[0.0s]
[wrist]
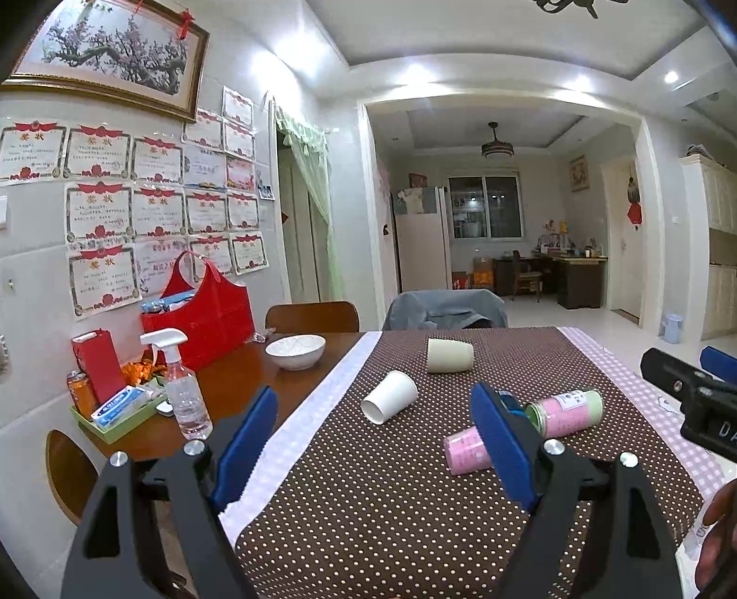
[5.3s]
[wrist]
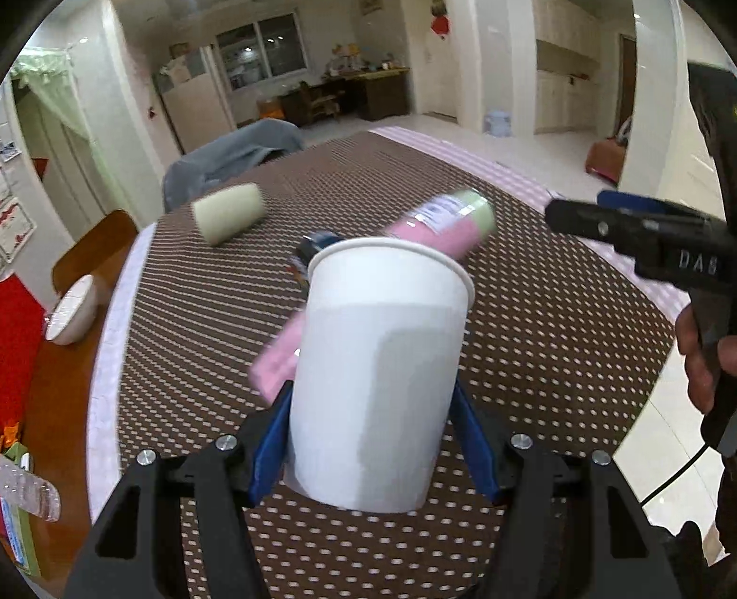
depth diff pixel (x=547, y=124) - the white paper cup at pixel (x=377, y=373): 255.9 centimeters
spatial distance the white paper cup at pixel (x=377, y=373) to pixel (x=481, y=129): 348.4 centimeters
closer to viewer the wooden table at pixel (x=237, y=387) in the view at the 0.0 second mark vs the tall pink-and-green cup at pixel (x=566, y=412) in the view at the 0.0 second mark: The tall pink-and-green cup
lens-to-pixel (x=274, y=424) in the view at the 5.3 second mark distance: 8.3 centimeters
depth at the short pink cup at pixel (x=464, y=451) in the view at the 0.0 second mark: 31.3 centimeters
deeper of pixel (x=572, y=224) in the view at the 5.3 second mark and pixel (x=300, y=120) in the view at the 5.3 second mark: Pixel (x=300, y=120) in the view at the 5.3 second mark
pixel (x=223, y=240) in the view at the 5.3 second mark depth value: 40.2 centimeters
